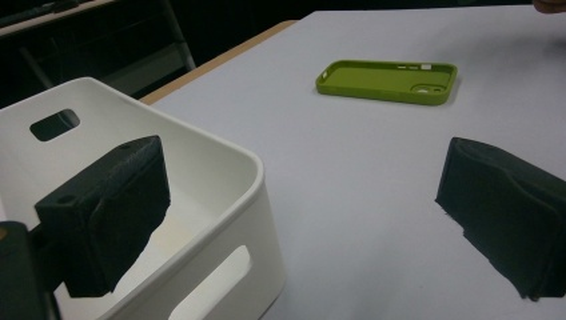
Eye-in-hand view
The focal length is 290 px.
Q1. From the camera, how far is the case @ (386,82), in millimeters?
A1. 355mm

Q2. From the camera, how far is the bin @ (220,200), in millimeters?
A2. 195mm

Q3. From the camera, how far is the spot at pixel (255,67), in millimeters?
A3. 481mm

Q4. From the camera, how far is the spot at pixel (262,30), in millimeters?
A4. 1513mm

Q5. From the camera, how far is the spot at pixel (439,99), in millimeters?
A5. 298mm

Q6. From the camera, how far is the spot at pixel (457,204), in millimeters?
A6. 82mm

